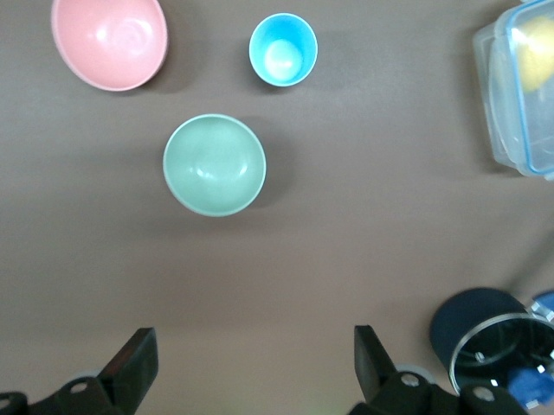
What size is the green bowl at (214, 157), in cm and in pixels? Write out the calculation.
Real size ~ 13.7 cm
Edge pixels: (177, 128), (251, 201)
Apparent size = sqrt((251 - 177)**2 + (201 - 128)**2) = 104 px
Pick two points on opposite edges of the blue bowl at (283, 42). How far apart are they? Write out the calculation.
Real size ~ 8.4 cm
Edge pixels: (249, 49), (317, 49)
Apparent size = 317 - 249 = 68 px
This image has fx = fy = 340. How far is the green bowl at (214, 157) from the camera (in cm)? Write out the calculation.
Distance = focal length * real size / apparent size = 340 * 13.7 / 104 = 44.8 cm
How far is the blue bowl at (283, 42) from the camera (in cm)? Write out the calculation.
Distance = focal length * real size / apparent size = 340 * 8.4 / 68 = 42.0 cm
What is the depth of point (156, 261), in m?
0.540
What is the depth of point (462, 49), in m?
0.442
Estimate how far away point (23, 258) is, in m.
0.543
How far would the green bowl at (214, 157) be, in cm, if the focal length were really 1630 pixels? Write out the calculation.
Distance = focal length * real size / apparent size = 1630 * 13.7 / 104 = 214.7 cm
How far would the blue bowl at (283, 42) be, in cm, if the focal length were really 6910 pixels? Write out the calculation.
Distance = focal length * real size / apparent size = 6910 * 8.4 / 68 = 853.6 cm
